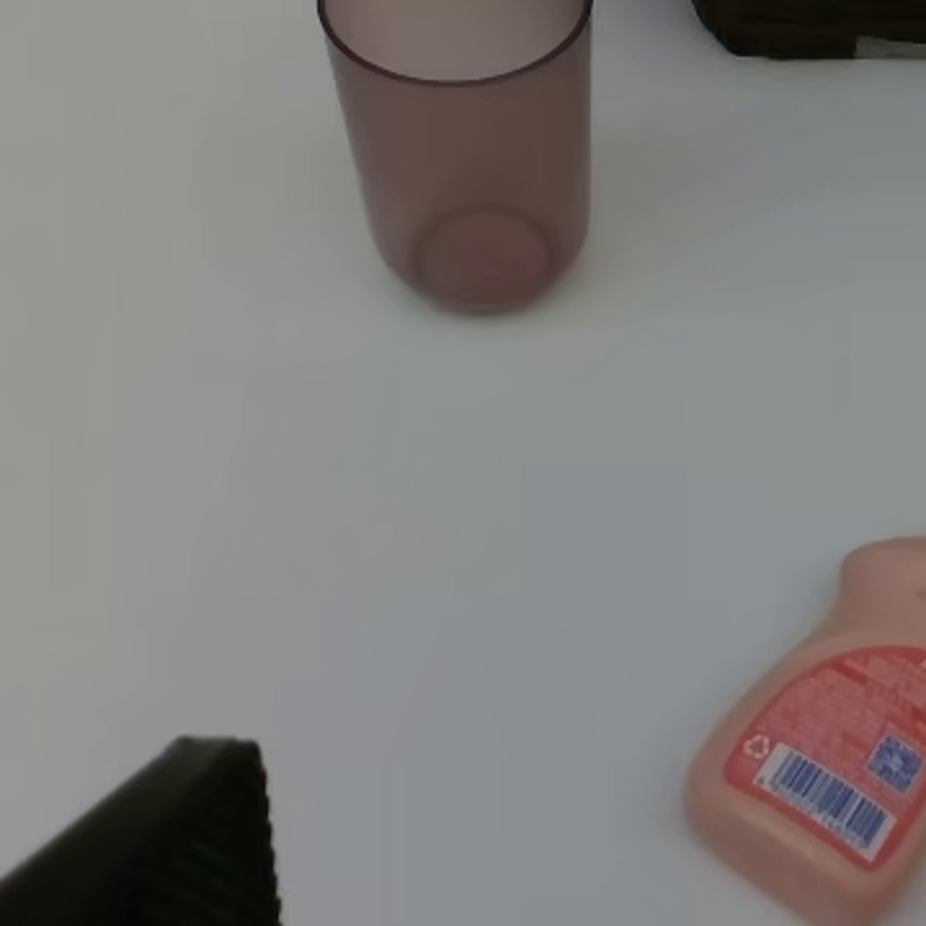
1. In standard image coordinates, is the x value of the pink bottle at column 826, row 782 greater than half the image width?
yes
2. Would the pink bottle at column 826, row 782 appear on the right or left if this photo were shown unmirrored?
right
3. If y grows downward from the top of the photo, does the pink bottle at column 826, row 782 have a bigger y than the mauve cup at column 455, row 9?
yes
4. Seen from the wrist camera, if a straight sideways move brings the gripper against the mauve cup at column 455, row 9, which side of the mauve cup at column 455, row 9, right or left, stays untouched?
left
